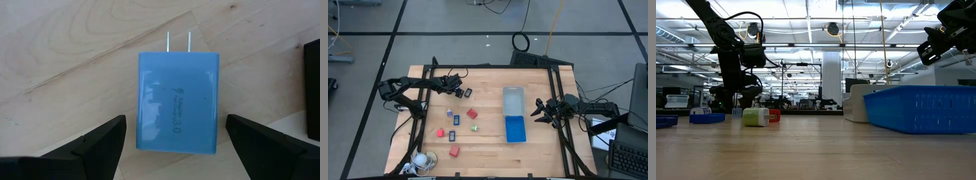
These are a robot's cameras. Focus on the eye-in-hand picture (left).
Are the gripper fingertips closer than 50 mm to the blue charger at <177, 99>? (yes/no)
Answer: Yes.
